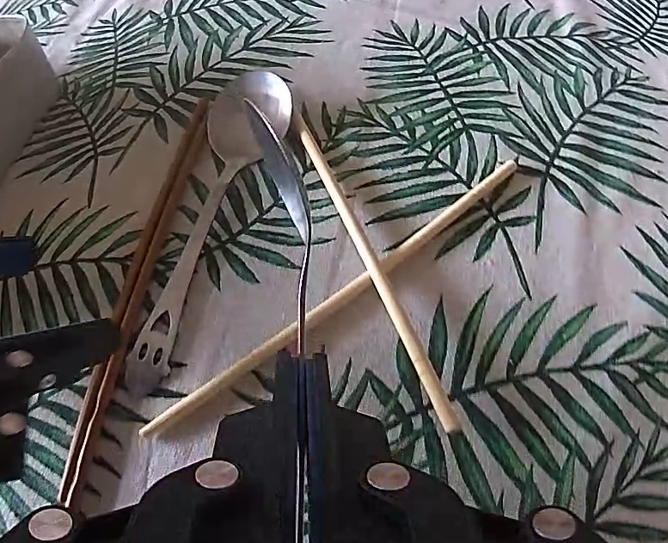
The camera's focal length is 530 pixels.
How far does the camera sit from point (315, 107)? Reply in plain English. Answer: Point (315, 107) is at a depth of 26 centimeters.
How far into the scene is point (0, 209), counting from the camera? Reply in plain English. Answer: By my estimate, point (0, 209) is 25 centimeters from the camera.
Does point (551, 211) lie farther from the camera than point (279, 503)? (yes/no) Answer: Yes.
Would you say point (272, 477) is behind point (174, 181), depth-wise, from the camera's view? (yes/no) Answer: No.
